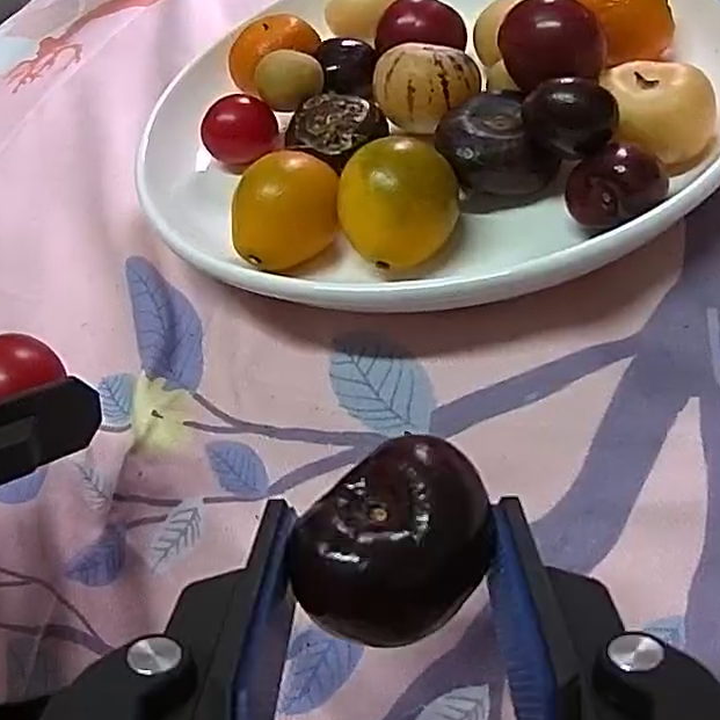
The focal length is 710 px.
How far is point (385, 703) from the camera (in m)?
0.155
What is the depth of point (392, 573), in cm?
9.8
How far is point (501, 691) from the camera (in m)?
0.150
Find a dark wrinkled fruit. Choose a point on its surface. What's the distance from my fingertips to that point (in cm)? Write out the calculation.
Where the fingertips would meet: pixel (403, 536), depth ≈ 12.9 cm
Dark wrinkled fruit: pixel (384, 558), depth ≈ 9.9 cm
Forward = object depth - fingertip depth = 9.9 - 12.9 = -3.0 cm
Right of the fingertips ≈ -0.3 cm
Down from the fingertips ≈ -0.5 cm
Total distance = sqrt(forward^2 + right^2 + down^2) = sqrt((-3.0)^2 + (-0.3)^2 + (-0.5)^2) = 3.1 cm
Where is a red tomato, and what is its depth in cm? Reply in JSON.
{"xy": [11, 364], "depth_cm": 15.7}
